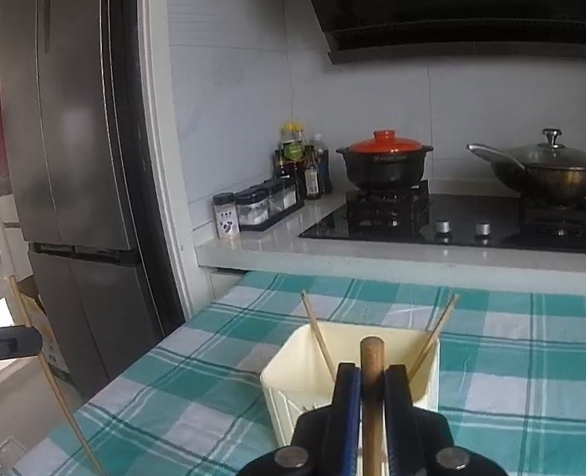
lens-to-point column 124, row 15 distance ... 33.4 inches
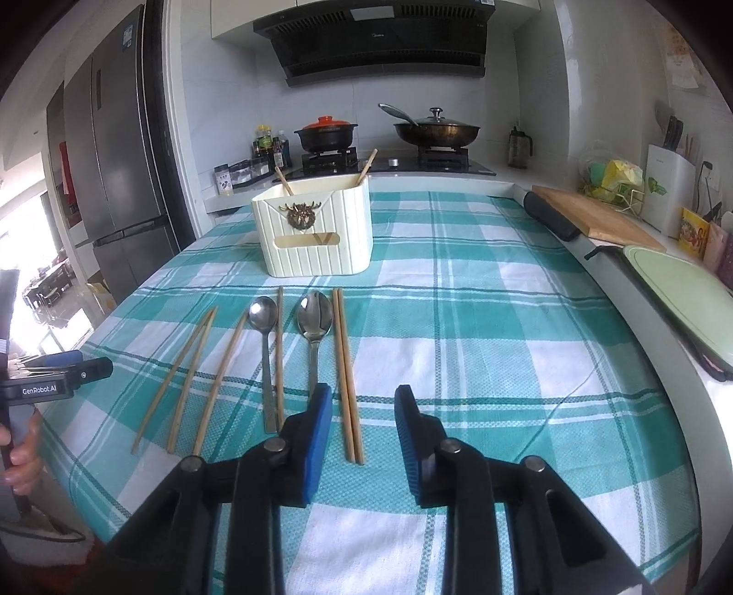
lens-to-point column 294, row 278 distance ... 16.3 inches
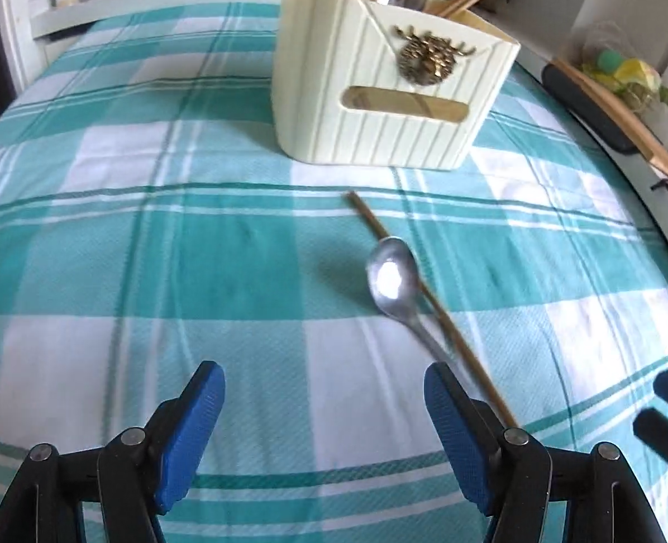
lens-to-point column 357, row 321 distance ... 7.1 inches
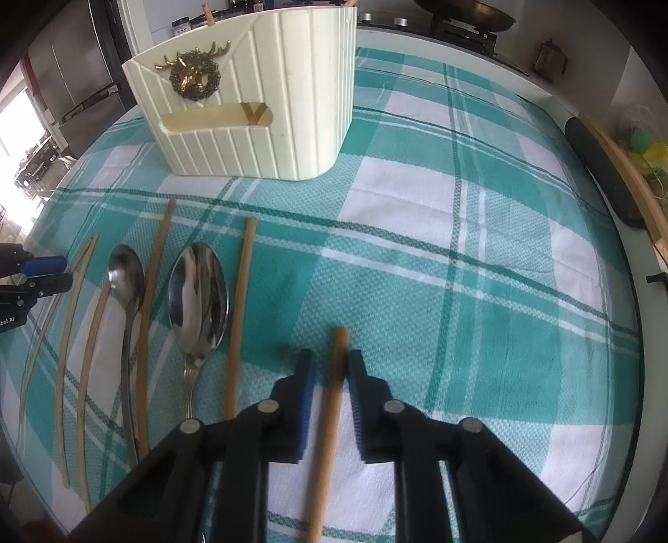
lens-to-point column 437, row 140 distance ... 8.2 inches
